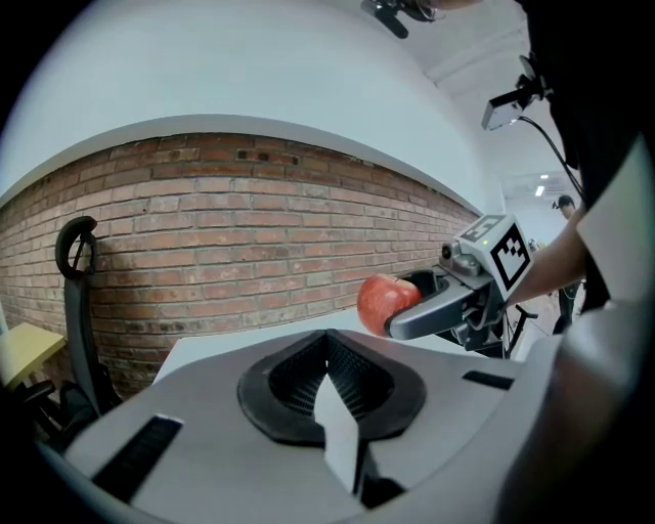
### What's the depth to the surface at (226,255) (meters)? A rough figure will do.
0.47

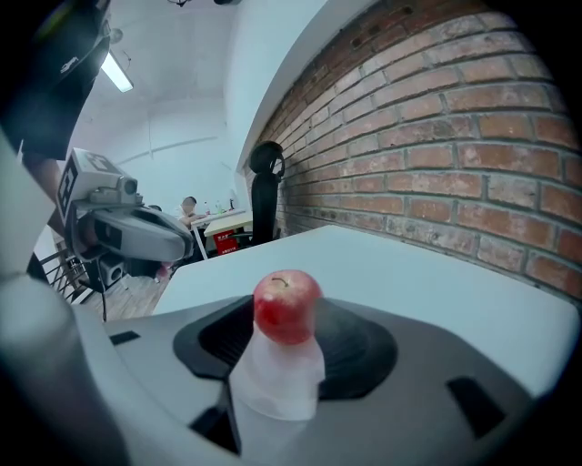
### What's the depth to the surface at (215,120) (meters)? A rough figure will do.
1.90

